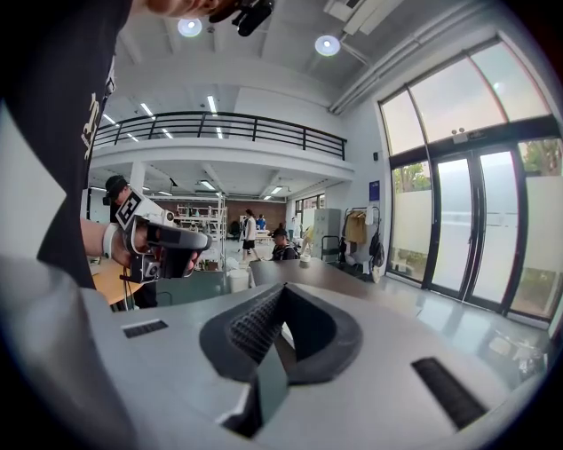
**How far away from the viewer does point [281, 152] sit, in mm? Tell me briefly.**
Point [281, 152] is at a depth of 2767 millimeters.

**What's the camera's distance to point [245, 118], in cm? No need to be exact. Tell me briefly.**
In camera coordinates, point [245, 118] has a depth of 276 centimeters.

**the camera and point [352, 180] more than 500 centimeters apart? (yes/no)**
no

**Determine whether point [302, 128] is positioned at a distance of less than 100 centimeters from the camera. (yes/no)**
no

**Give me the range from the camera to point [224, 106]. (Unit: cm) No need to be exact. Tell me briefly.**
The depth of point [224, 106] is 405 centimeters.

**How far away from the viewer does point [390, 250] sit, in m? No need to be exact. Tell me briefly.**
Point [390, 250] is at a depth of 2.55 meters.

